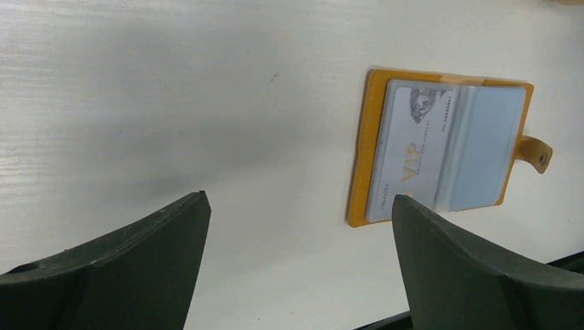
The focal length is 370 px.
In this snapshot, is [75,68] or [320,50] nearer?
[75,68]

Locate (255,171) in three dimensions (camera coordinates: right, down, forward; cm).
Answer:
(-2.0, 0.4, 20.8)

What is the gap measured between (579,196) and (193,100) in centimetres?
40.6

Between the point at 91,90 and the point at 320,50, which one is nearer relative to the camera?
the point at 91,90

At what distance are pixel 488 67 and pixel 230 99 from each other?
19.0cm

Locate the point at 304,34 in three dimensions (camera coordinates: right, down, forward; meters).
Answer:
(0.007, -0.069, 0.194)

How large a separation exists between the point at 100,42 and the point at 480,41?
23.1 cm

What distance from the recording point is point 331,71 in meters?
0.207

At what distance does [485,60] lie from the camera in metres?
0.253

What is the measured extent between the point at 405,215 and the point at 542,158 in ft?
0.725

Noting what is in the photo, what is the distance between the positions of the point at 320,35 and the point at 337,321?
20.3cm

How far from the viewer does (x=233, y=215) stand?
21.1 centimetres

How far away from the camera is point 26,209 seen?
0.552ft

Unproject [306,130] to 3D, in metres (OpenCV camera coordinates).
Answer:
(0.008, -0.020, 0.212)

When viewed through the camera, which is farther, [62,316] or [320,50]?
[320,50]

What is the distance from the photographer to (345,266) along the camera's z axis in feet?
0.854

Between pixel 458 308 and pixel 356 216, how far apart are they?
0.531ft

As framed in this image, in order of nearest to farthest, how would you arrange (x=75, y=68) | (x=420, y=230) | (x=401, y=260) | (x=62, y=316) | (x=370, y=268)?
(x=62, y=316) → (x=420, y=230) → (x=401, y=260) → (x=75, y=68) → (x=370, y=268)

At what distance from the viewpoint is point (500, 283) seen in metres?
0.062

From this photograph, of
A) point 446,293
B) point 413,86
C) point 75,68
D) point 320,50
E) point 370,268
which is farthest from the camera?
point 370,268

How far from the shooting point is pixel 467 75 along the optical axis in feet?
0.819

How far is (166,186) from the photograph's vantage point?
0.190m

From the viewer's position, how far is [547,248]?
37.6cm
